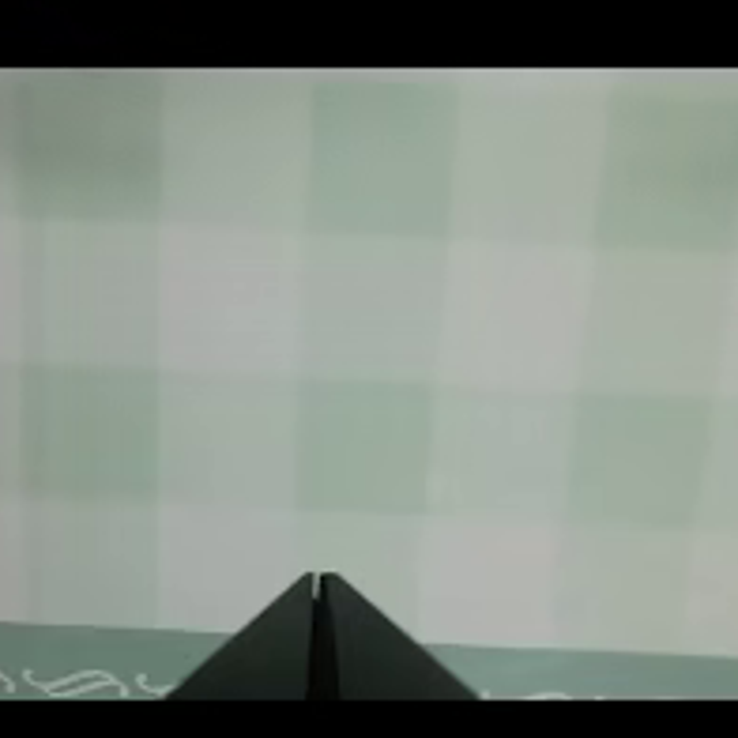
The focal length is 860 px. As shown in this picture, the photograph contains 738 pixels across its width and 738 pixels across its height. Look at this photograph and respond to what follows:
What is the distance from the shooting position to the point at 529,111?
0.256m

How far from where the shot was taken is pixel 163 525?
26.4 cm

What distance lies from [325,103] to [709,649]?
0.210 m

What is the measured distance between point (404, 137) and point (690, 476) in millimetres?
135

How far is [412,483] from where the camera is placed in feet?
0.878

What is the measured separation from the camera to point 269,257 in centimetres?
25.6

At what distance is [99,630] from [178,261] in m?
0.120

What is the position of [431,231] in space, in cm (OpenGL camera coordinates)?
(1.8, 4.0, -25.9)

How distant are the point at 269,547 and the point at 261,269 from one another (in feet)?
0.284

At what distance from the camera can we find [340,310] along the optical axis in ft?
0.852

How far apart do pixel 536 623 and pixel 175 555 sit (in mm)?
118

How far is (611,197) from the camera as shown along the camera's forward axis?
26.1cm

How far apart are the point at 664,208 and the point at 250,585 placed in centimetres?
16.9

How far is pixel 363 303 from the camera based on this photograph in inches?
10.24

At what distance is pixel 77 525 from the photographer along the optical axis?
262 millimetres

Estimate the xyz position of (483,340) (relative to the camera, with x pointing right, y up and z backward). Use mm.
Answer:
(34, 8, -264)

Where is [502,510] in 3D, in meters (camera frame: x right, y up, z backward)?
(0.042, -0.044, -0.271)

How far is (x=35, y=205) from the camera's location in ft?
0.817
